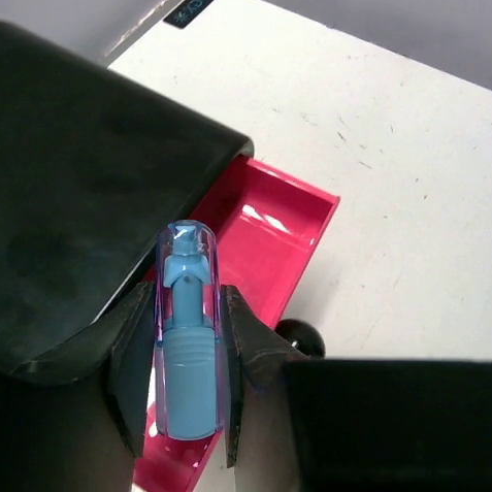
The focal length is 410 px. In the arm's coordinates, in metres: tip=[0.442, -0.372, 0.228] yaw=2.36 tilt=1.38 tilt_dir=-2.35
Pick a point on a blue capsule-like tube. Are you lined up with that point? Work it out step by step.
Blue capsule-like tube: at (188, 358)
Going straight down, the gripper lands at: (188, 293)
Error right in the image ≈ 0.001 m
Error up in the image ≈ -0.025 m
Image right, in the arm's axes = (cos(yaw), sin(yaw)) = (cos(2.36), sin(2.36)) = (-0.710, 0.704)
Image up, in the arm's axes = (-sin(yaw), cos(yaw)) = (-0.704, -0.710)
Move = error right * image right + error up * image up = 0.001 * (-0.710, 0.704) + (-0.025) * (-0.704, -0.710) = (0.017, 0.018) m
Target = tip + move = (0.442, -0.372) + (0.017, 0.018) = (0.459, -0.354) m
Distance to move = sqrt(0.017^2 + 0.018^2) = 0.025 m
Lined up (within 0.02 m)? 0.025 >= 0.02, so no
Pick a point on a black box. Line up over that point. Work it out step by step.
Black box: at (15, 194)
Going straight down, the gripper lands at: (188, 293)
Error right in the image ≈ -0.089 m
Error up in the image ≈ 0.063 m
Image right, in the arm's axes = (cos(yaw), sin(yaw)) = (cos(2.36), sin(2.36)) = (-0.710, 0.704)
Image up, in the arm's axes = (-sin(yaw), cos(yaw)) = (-0.704, -0.710)
Move = error right * image right + error up * image up = -0.089 * (-0.710, 0.704) + 0.063 * (-0.704, -0.710) = (0.019, -0.107) m
Target = tip + move = (0.442, -0.372) + (0.019, -0.107) = (0.461, -0.479) m
Distance to move = sqrt(0.019^2 + (-0.107)^2) = 0.109 m
Already lined up (within 0.02 m)? 0.109 >= 0.02, so no
